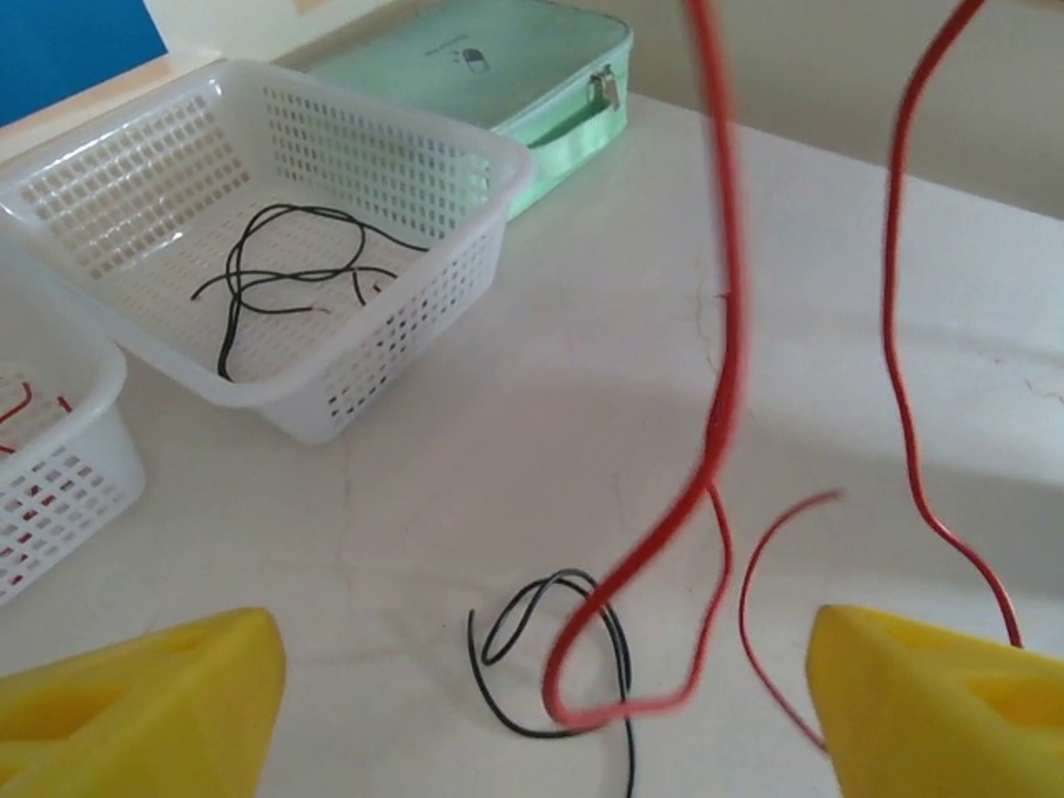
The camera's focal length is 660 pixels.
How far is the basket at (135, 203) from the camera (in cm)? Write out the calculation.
Actual size: about 34.2 cm
Edge pixels: (43, 148), (461, 312)
Size in the image = sqrt((461 - 43)^2 + (312 - 148)^2) = 449 px
Distance from the camera = focal length * actual size / size in the image = 660 * 34.2 / 449 = 50.3 cm
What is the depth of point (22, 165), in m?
0.476
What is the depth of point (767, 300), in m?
0.484
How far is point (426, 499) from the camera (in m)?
0.397
